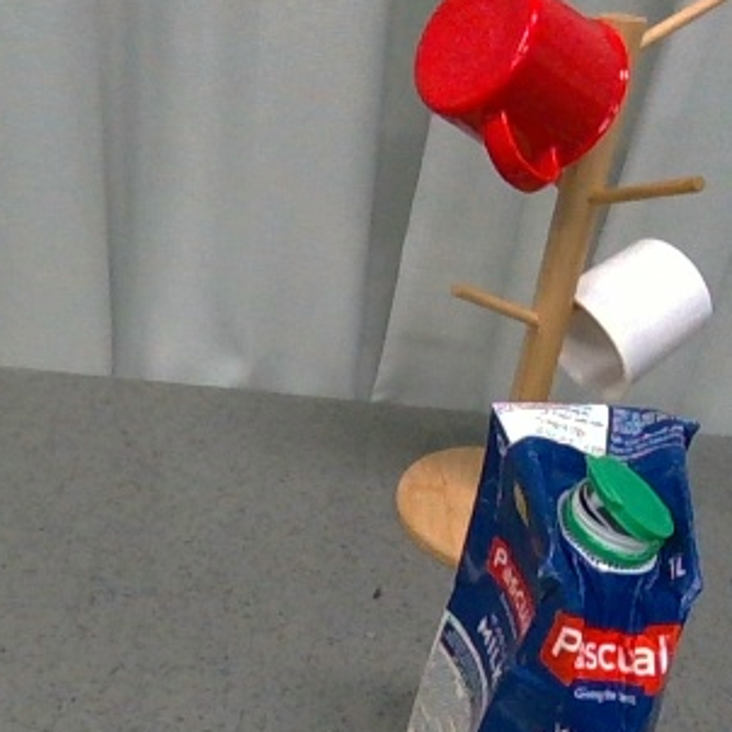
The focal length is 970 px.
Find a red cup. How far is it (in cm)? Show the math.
Position in the image: (517, 76)
Opposite edges: (465, 130), (578, 10)
Apparent size = √((578 - 465)² + (130 - 10)²) = 165 px
Real size ≈ 6.8 cm
Depth = focal length × real size / apparent size = 970 × 6.8 / 165 = 40.0 cm
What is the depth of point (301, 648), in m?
0.502
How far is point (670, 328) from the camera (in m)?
0.518
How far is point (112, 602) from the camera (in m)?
0.521
